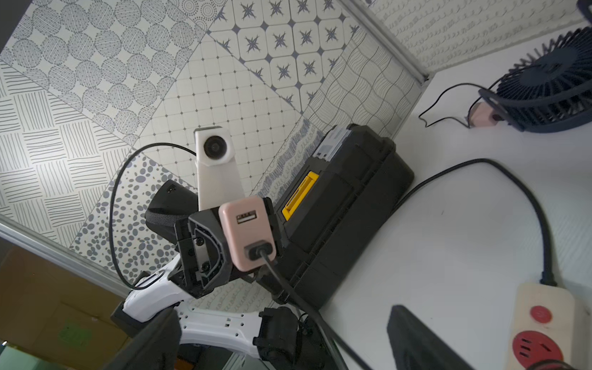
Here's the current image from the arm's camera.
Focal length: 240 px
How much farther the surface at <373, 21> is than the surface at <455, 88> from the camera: 4 inches.
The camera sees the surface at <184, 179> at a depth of 27 inches.
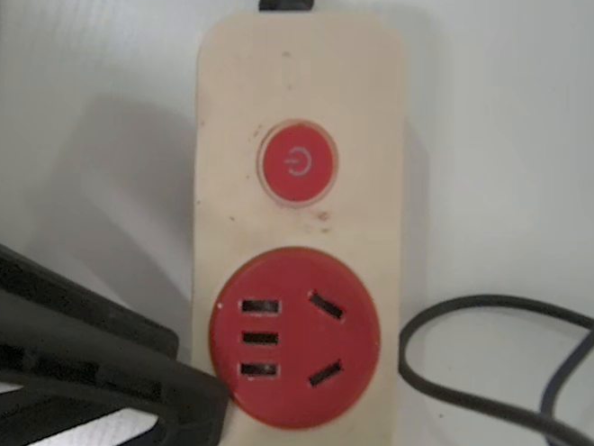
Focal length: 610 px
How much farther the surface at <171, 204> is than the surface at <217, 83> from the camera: 1 inch.
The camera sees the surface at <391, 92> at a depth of 5 inches.
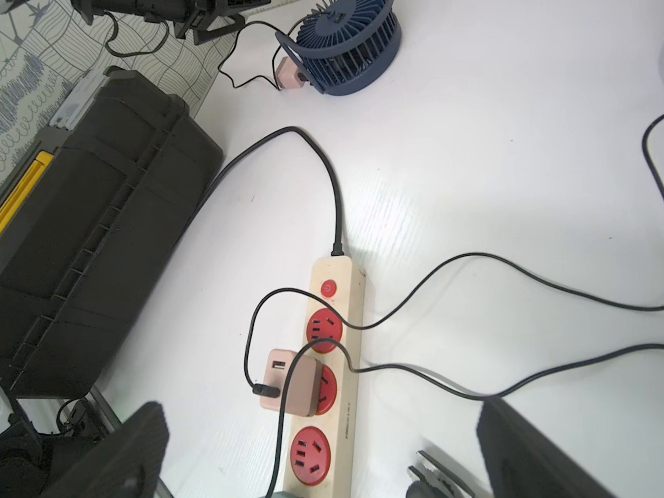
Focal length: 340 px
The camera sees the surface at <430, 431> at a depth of 11 inches.
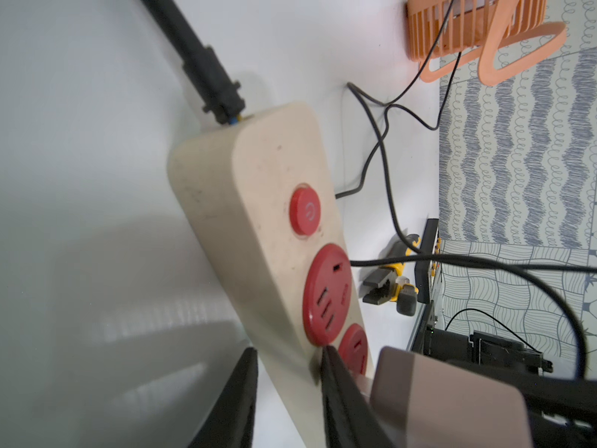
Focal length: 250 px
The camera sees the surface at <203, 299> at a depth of 3 inches.
